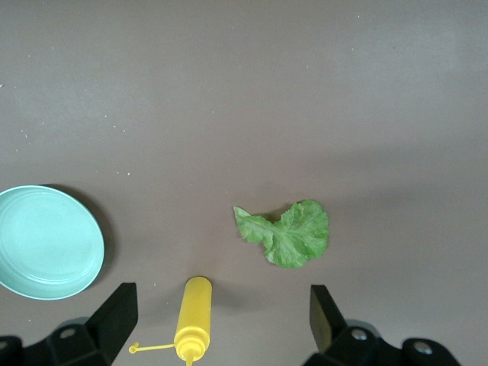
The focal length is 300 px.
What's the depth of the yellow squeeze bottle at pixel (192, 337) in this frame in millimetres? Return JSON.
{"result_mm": 383}
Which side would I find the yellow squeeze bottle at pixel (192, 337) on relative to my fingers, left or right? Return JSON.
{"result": "left"}
